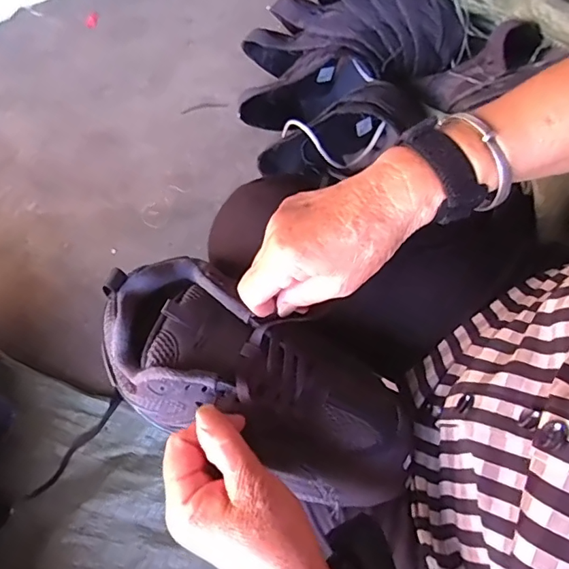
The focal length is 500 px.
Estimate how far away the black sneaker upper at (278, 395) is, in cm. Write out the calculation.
Edges: (102, 288), (411, 448)
Physical size ≈ 24.8 cm
Apparent size = √((411 − 102)² + (448 − 288)²) = 348 px
Distance from the camera = focal length × physical size ÷ apparent size = 500 × 24.8 ÷ 348 = 35.6 cm
